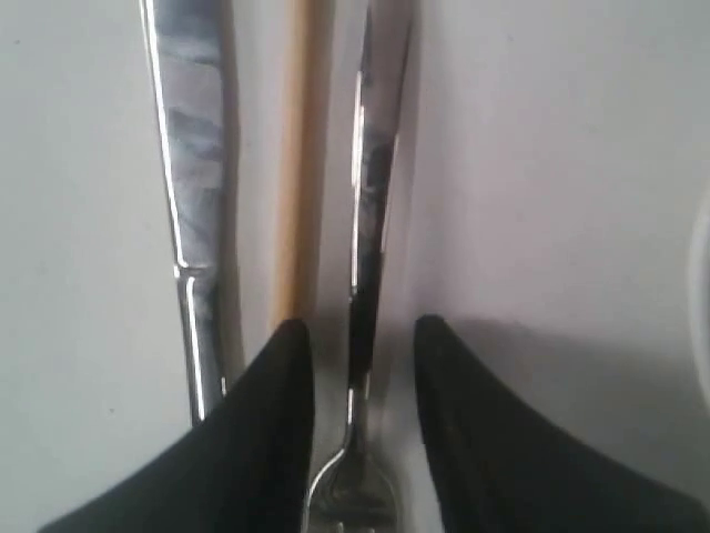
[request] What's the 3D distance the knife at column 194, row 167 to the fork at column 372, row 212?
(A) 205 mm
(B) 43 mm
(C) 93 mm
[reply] (B)
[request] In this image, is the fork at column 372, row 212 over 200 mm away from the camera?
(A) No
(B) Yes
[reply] (A)
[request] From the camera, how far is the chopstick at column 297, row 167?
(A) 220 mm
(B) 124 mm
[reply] (B)
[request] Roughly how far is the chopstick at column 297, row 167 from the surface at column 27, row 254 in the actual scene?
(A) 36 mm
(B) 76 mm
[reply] (B)
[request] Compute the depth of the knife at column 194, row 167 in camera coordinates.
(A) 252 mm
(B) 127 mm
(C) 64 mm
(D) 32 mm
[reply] (B)
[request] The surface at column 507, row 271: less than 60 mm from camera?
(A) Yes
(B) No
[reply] (B)
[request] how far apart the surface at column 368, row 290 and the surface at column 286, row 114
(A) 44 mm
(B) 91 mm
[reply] (A)
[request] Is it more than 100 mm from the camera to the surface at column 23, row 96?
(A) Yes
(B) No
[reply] (A)
